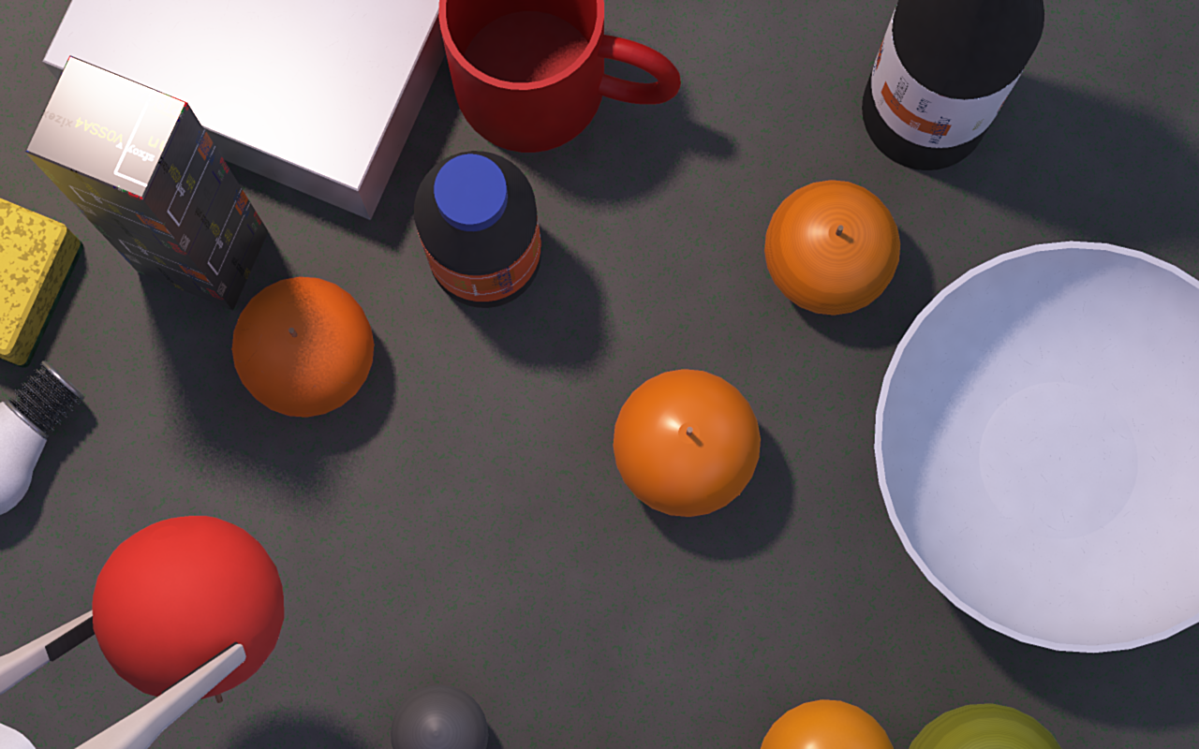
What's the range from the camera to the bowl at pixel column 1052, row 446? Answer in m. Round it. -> The distance from the camera to the bowl at pixel column 1052, row 446 is 1.05 meters.
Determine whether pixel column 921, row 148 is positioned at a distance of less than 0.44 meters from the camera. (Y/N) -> N
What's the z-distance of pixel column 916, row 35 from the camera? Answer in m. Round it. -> Along the camera's viewing axis, pixel column 916, row 35 is 0.93 meters out.
